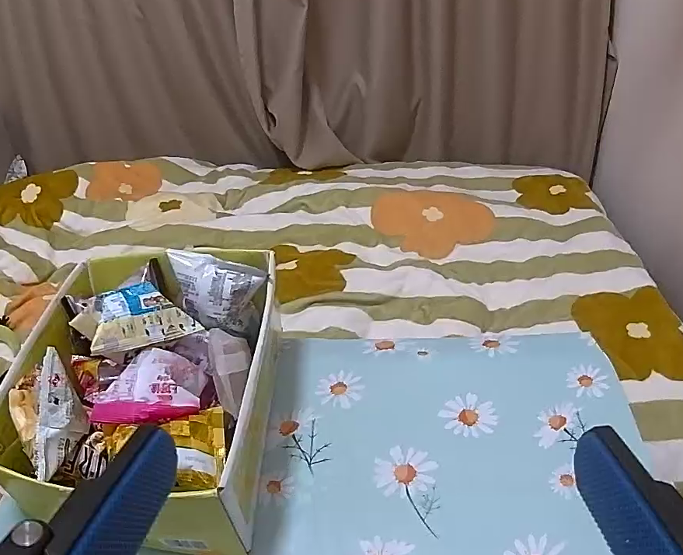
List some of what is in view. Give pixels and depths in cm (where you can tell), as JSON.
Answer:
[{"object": "cloth", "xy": [486, 450], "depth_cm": 43.9}, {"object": "box", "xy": [246, 465]}]

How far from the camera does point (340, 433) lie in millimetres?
472

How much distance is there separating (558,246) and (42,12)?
172.8cm

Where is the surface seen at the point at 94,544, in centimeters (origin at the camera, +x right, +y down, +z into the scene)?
(-4.7, 4.9, 7.0)

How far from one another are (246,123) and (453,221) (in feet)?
2.64

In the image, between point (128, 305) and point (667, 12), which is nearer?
point (128, 305)

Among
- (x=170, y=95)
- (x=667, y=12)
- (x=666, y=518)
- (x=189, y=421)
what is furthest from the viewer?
(x=170, y=95)

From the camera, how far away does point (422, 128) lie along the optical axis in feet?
4.89

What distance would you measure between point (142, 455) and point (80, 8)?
1.67 m

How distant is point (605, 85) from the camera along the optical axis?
1.24 meters

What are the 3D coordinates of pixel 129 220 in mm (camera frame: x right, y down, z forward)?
(-573, -157, 1196)

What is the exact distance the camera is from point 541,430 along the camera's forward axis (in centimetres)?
45.1

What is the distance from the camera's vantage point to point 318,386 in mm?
528

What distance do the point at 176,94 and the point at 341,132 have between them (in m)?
0.58

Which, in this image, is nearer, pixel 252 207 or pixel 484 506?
pixel 484 506

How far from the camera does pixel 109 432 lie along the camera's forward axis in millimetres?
374

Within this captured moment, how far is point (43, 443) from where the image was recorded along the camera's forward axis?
1.084 feet

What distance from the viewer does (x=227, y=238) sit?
1.14 m
